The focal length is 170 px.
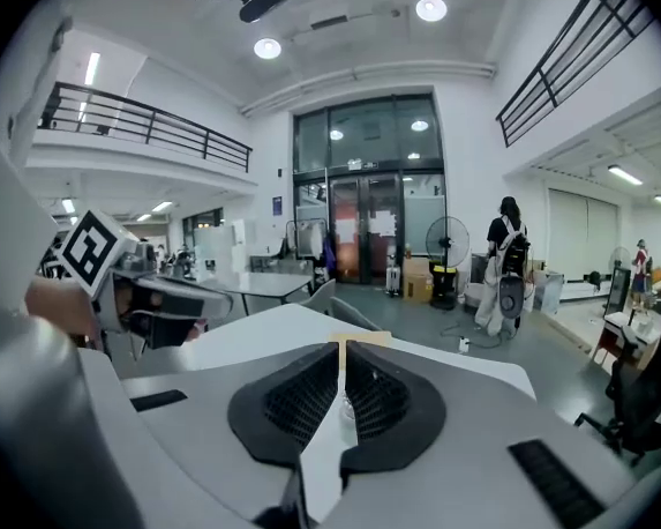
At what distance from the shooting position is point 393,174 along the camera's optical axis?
3.174 meters

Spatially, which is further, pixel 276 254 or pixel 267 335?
pixel 276 254

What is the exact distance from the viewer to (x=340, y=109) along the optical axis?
3.234 metres

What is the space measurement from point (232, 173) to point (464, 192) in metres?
4.727

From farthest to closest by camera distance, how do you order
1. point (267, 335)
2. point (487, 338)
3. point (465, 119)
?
1. point (465, 119)
2. point (487, 338)
3. point (267, 335)

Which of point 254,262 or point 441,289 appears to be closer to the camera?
point 441,289

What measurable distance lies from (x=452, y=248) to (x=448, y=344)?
5.131 feet

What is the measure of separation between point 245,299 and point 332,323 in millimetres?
1925

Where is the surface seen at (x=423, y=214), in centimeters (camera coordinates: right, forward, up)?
(185.3, 310.5, 99.7)

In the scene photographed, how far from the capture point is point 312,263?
144.07 inches

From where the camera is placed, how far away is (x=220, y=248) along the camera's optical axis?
4.177m

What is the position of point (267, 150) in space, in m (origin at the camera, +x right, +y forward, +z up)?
(-1.603, 3.725, 2.789)

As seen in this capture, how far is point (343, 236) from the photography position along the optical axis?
12.255 feet

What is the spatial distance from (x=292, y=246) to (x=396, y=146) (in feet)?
10.323

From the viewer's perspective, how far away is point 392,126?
2942 mm

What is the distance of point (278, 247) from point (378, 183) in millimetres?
2648

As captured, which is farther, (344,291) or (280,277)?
(344,291)

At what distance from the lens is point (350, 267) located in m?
3.788

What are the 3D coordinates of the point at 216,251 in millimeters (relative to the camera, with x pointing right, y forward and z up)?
(-3060, 4233, 336)

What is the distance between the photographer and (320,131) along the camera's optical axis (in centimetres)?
347.4

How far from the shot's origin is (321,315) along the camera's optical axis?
907 millimetres

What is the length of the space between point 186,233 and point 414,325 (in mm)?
6333

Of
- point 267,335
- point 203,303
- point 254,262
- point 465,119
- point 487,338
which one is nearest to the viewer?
point 203,303
